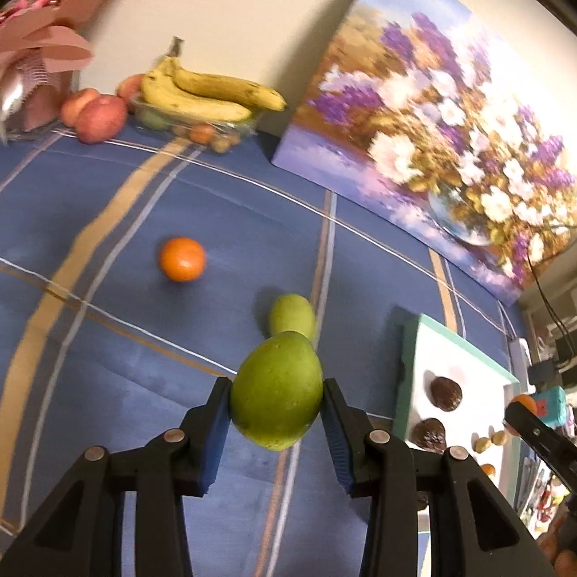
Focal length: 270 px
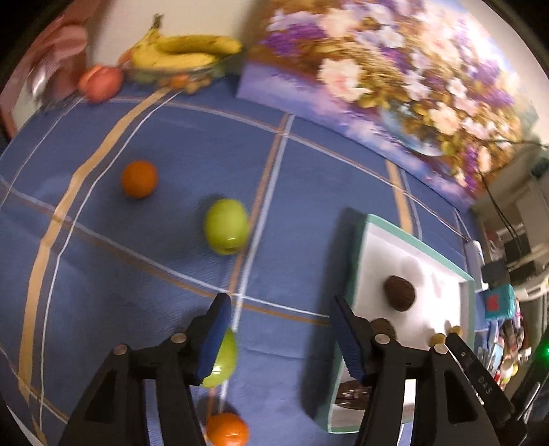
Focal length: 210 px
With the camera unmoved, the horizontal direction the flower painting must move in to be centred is left.
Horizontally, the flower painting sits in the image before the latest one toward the right.
